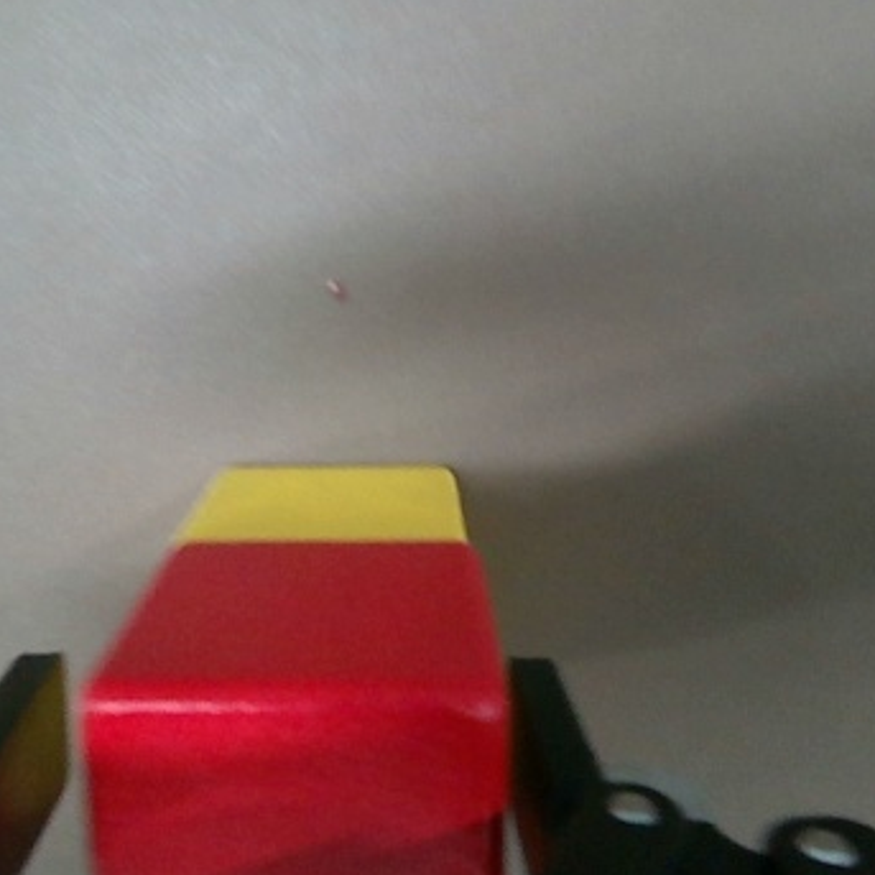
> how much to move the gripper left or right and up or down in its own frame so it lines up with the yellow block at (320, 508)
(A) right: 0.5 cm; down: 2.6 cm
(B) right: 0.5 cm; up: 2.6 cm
B
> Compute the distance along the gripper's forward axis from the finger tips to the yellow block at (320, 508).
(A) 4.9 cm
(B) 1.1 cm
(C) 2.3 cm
C
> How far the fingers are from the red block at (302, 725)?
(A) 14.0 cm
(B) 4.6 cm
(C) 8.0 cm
B
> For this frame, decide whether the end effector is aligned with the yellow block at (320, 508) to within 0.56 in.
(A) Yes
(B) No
B
